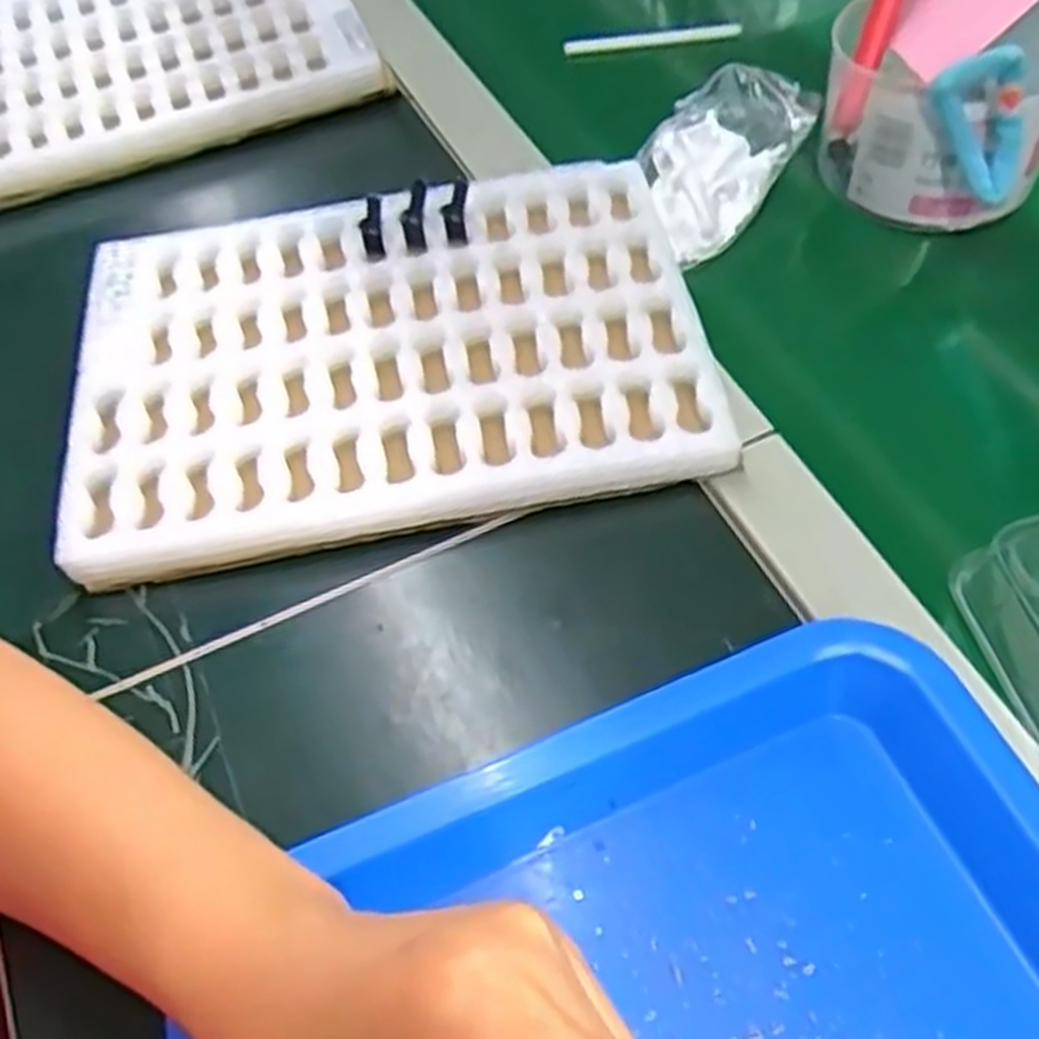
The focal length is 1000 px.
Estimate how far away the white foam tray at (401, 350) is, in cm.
45.5
